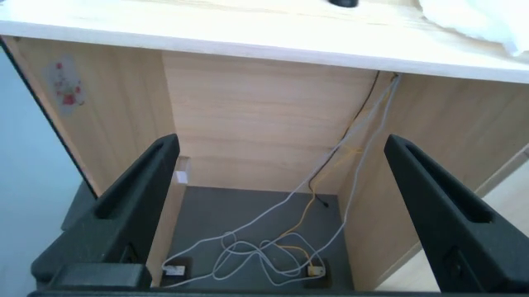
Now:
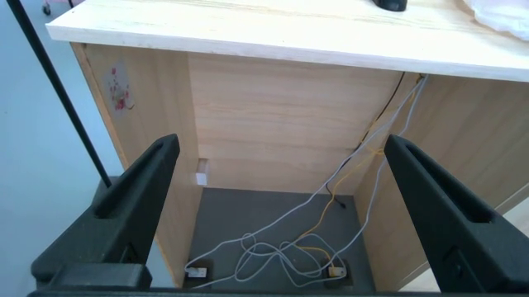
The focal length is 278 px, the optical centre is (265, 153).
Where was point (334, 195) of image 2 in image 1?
[315, 194]
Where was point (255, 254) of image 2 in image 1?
[235, 253]
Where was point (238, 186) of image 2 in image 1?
[221, 185]
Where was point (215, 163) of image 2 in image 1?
[196, 162]
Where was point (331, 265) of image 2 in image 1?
[310, 264]
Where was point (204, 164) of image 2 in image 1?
[185, 162]
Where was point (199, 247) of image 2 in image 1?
[178, 245]
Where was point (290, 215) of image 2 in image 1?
[272, 214]
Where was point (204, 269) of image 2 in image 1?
[182, 267]
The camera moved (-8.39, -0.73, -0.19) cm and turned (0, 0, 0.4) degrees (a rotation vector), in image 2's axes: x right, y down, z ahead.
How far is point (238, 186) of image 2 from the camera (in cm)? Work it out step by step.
Same point in image 1: (221, 185)
Lens distortion: small
Without the rotation = (221, 185) rotated by (0, 0, -0.4) degrees = (221, 185)
Disparity in x = 221 - 238 = -17 px
Pixels from centre = 221 - 265 = -44 px
Depth = (focal length × move right - pixels from centre × move ahead) / disparity = (278 × (-8.39) - (-44) × (-0.19)) / (-17) = (-2332.42 - 8.36) / (-17) = -2340.78 / (-17) = 137.7 cm
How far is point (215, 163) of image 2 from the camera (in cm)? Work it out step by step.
Same point in image 1: (196, 162)
Lens distortion: small
Without the rotation = (196, 162) rotated by (0, 0, -0.4) degrees = (196, 162)
Disparity in x = 196 - 215 = -19 px
Pixels from centre = 196 - 265 = -69 px
Depth = (focal length × move right - pixels from centre × move ahead) / disparity = (278 × (-8.39) - (-69) × (-0.19)) / (-19) = (-2332.42 - 13.11) / (-19) = -2345.53 / (-19) = 123.4 cm
